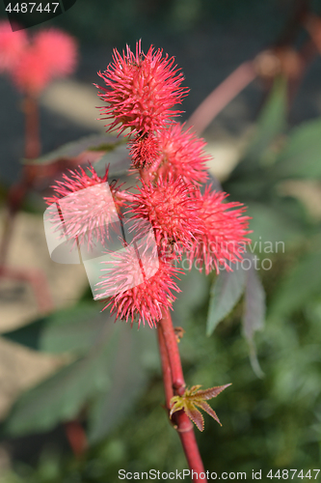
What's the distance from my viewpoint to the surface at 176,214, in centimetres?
19
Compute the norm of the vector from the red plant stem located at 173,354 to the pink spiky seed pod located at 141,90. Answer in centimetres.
9
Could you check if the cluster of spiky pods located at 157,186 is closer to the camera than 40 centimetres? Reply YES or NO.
YES
